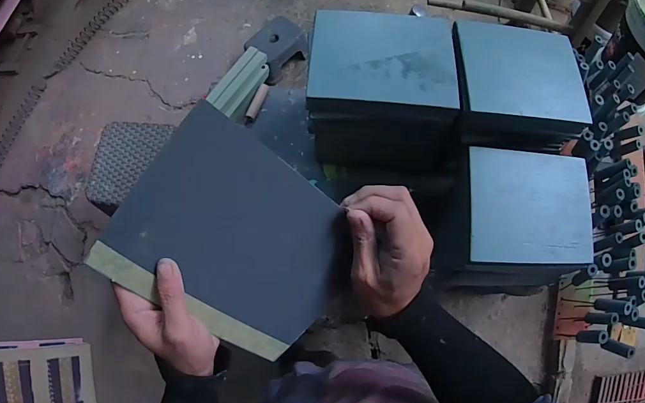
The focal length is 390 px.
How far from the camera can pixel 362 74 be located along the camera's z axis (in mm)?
502

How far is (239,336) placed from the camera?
0.335m

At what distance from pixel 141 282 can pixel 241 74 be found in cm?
58.2

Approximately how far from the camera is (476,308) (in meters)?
1.420

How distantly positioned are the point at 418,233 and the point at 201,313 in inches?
7.45

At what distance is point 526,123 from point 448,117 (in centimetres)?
12.6

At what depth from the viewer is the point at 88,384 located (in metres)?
1.387

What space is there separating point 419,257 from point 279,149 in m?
0.506

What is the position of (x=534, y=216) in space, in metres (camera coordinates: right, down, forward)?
(0.295, 0.026, 0.485)

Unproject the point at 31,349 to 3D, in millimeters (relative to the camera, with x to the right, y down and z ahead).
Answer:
(-1080, 617, 1134)

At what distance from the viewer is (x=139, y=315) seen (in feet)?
0.905

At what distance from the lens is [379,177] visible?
2.385ft

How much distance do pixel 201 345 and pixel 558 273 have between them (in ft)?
1.829

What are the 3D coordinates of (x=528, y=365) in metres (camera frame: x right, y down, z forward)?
(0.845, 0.657, 1.315)

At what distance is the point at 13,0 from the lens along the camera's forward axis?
161.9 cm

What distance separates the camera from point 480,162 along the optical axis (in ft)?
1.672

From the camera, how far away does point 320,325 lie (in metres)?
1.356
